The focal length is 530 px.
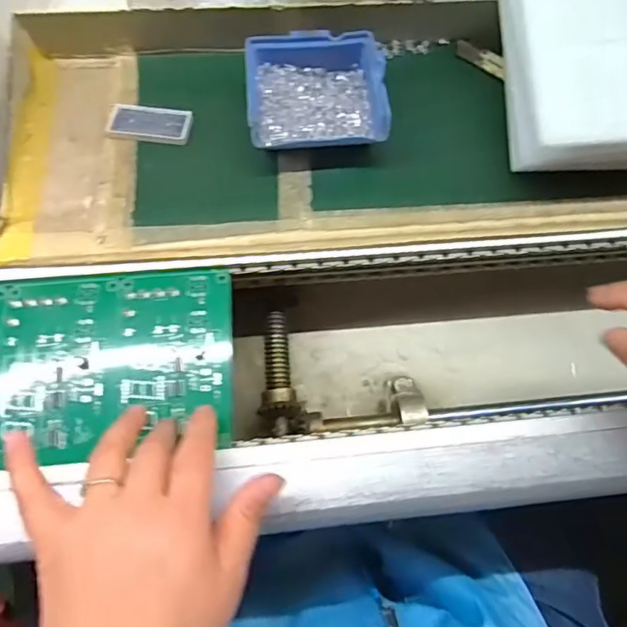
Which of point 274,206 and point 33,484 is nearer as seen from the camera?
point 33,484

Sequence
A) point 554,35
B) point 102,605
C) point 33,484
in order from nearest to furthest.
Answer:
point 102,605, point 33,484, point 554,35

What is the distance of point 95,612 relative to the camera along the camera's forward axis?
0.829 ft

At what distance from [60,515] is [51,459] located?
9.1 centimetres

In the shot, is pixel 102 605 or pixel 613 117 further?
pixel 613 117

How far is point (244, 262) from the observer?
39.2cm

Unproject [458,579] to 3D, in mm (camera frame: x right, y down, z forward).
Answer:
(125, 220, 475)

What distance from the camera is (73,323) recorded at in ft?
1.248

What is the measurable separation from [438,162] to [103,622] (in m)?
0.454

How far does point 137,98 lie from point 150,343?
0.209 meters

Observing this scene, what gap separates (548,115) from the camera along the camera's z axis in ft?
1.178

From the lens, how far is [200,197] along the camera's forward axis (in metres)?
0.399

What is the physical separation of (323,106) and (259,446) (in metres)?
0.258

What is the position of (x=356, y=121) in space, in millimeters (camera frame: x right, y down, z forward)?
(35, -154, 403)

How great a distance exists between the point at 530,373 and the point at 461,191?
0.622 feet

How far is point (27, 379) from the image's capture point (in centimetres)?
37.0

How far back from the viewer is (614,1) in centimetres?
34.4

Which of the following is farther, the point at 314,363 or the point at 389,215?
the point at 314,363

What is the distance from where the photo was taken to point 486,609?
44.4cm

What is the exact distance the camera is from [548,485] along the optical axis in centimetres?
33.7

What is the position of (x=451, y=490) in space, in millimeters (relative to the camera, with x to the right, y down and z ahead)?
(86, 105, 338)

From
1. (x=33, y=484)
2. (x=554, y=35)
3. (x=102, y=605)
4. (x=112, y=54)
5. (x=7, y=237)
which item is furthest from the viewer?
(x=112, y=54)

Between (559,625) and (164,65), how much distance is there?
608mm
